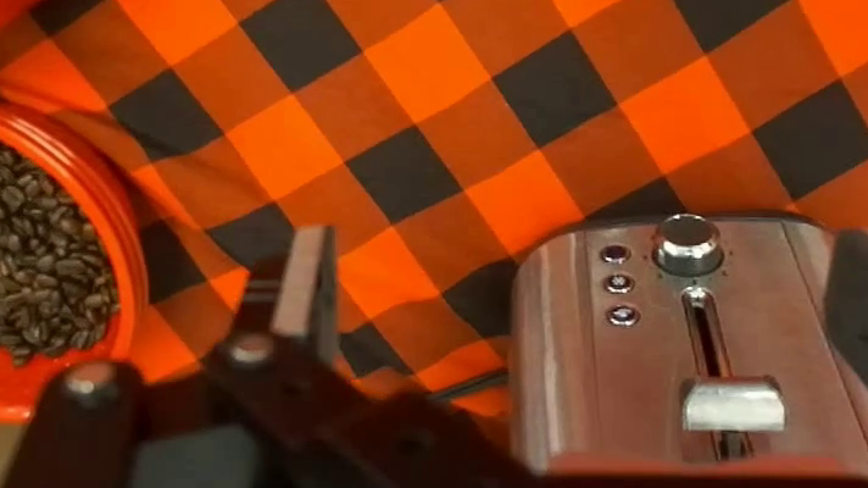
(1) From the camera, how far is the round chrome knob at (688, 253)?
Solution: Seen from the camera, the round chrome knob at (688, 253) lies at a depth of 36cm.
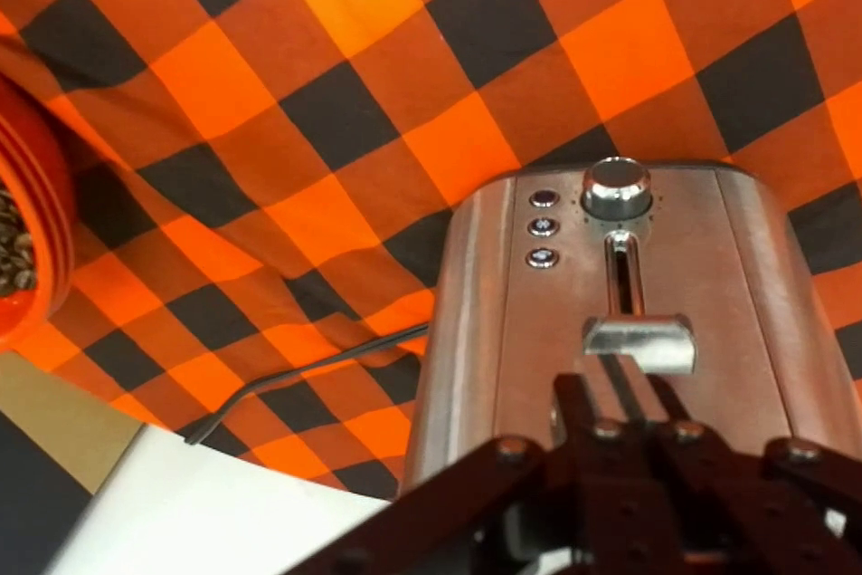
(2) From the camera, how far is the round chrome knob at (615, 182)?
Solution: Seen from the camera, the round chrome knob at (615, 182) lies at a depth of 25cm.
